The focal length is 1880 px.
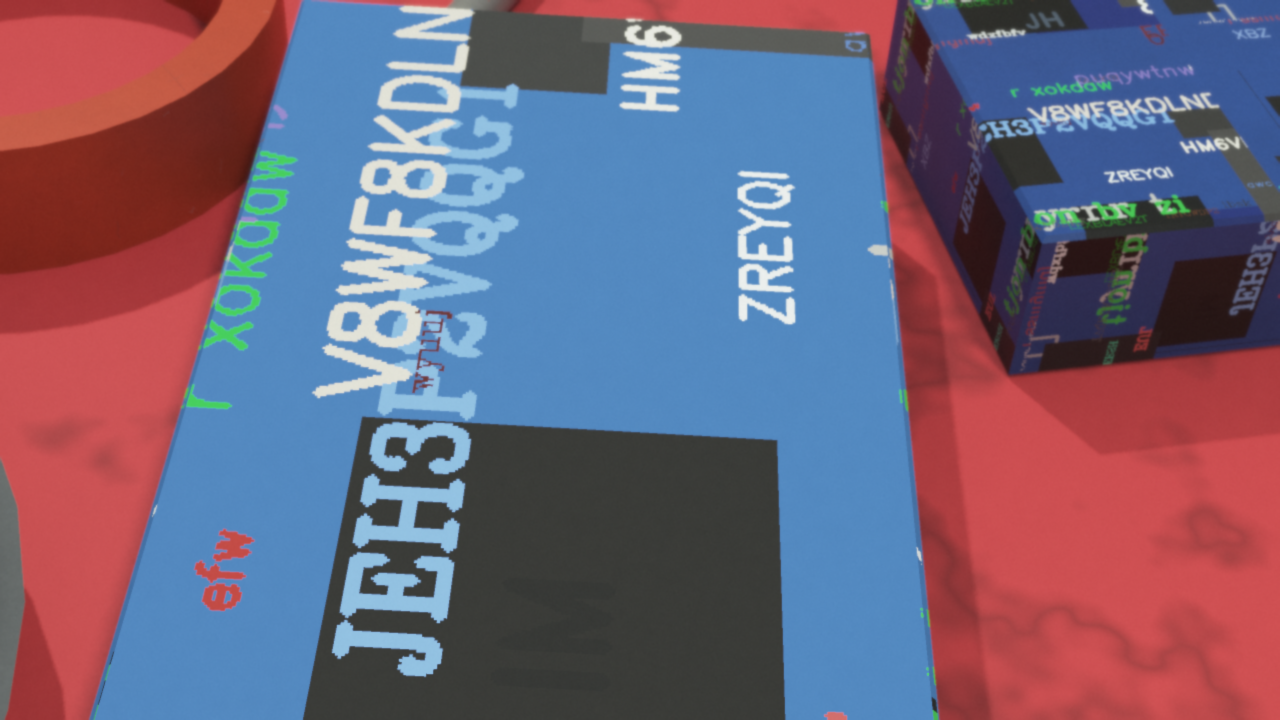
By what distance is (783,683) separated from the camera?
203mm

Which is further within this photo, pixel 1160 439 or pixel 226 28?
pixel 226 28

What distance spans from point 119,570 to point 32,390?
3.9 cm

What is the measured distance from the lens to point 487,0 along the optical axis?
34.6cm

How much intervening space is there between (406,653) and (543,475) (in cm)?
3.0

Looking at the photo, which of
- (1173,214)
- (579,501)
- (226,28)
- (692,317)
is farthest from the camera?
(226,28)

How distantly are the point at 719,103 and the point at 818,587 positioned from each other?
9.3cm

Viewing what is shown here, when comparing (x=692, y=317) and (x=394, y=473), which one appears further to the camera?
(x=692, y=317)

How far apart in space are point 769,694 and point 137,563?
7.2 centimetres

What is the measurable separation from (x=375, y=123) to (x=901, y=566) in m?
0.11

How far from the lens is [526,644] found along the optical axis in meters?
0.21

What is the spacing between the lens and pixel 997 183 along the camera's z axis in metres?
0.29

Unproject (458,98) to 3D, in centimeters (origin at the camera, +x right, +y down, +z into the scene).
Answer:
(-2.7, -3.9, 27.8)

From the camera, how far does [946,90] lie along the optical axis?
30.4cm

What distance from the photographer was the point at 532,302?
24.6 centimetres

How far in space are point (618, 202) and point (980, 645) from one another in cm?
7.8

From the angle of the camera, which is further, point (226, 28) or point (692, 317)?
point (226, 28)

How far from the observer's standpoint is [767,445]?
22.9 centimetres

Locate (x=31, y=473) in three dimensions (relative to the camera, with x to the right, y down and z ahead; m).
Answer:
(-0.086, 0.016, 0.267)

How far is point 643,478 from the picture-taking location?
224 millimetres

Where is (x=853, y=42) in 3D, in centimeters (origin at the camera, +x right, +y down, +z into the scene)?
(3.3, -5.0, 29.3)

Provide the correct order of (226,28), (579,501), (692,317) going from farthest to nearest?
(226,28) → (692,317) → (579,501)

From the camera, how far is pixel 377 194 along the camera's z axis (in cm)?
26.1
